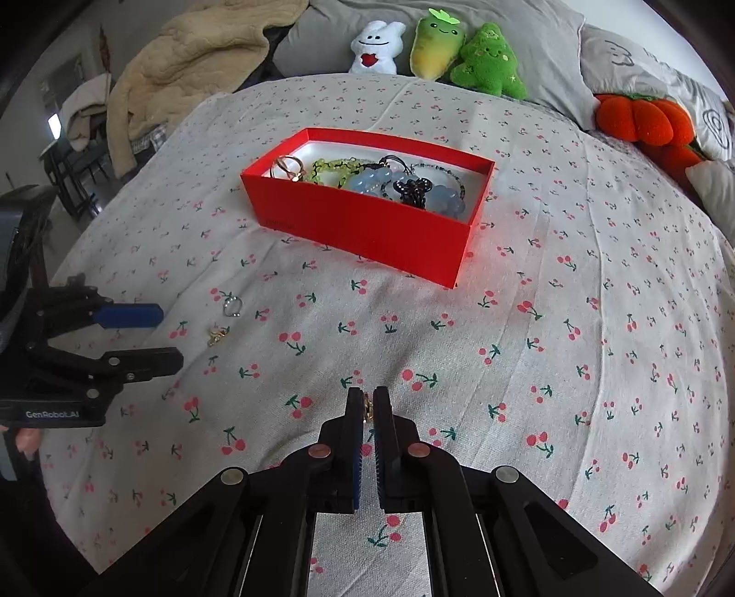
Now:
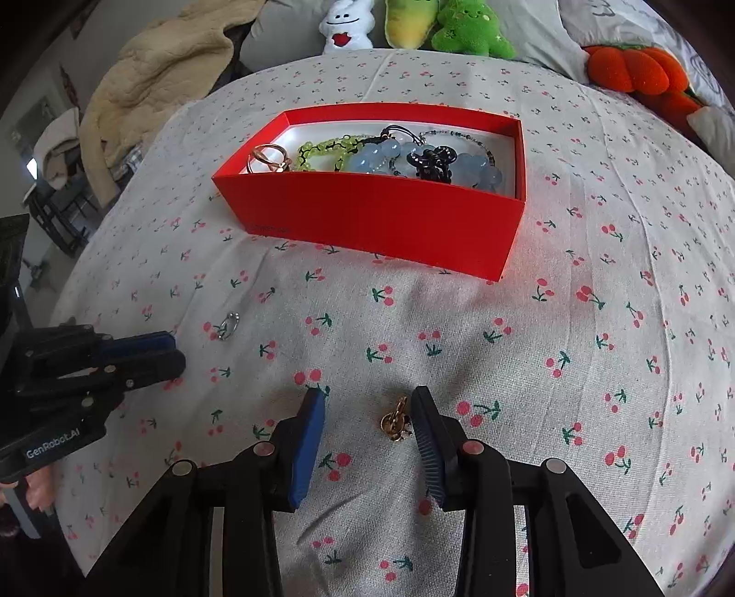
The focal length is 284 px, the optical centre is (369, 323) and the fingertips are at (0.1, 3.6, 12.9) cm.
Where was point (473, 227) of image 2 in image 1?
[432, 242]
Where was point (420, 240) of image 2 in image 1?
[394, 249]
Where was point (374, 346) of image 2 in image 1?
[345, 322]
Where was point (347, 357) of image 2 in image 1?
[322, 326]
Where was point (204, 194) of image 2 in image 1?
[226, 185]
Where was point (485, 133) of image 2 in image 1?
[464, 170]
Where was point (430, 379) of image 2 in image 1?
[384, 350]
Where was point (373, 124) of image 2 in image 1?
[376, 151]
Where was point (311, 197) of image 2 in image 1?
[316, 204]
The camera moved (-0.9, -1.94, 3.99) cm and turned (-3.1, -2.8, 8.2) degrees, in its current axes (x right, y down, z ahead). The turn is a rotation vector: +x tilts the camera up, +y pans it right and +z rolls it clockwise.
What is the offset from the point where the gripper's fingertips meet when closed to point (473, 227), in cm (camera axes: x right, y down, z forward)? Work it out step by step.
Match in image 1: (432, 242)
Lens distortion: too large to triangulate
Estimated depth ~ 11.4 cm
Right of the camera ~ 4.6 cm
Down from the camera ~ -4.2 cm
Offset = (right, down, depth) - fingertips = (4.6, -4.2, 11.4) - (0.1, 3.6, 12.9) = (4.5, -7.8, -1.5) cm
Would closing now pinch that exact spot? no
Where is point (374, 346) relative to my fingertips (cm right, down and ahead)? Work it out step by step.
Match in image 1: (345, 322)
Lens distortion: small
Corrected for the turn = (345, 322) rotated by (3.1, 2.8, -8.2) degrees = (358, 309)
Parallax in y = 309 - 346 = -37 px
Pixels from centre = 309 - 323 = -14 px
Depth = (focal length * move down - pixels from centre * move ahead) / parallax = (284 * (-1.94) - (-14) * 3.99) / (-37) = (-550.96 - (-55.86)) / (-37) = -495.1 / (-37) = 13.4 cm
Right of the camera = (x - centre x) * depth / focal length = (374 - 369) * 13.4 / 284 = 0.2 cm
Down from the camera = (y - centre y) * depth / focal length = (346 - 323) * 13.4 / 284 = 1.1 cm
Offset = (right, down, depth) - fingertips = (0.2, 1.1, 13.4) - (0.1, 3.6, 12.9) = (0.1, -2.5, 0.5) cm
Would closing now pinch that exact spot? no
